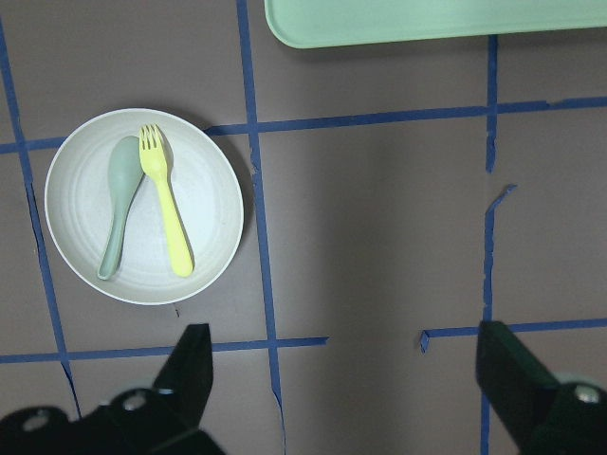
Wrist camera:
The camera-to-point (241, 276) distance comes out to 19.0 inches.
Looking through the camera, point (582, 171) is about 17.8 inches away.
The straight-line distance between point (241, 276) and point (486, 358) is 14.6 inches.
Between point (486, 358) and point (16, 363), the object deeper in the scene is point (16, 363).
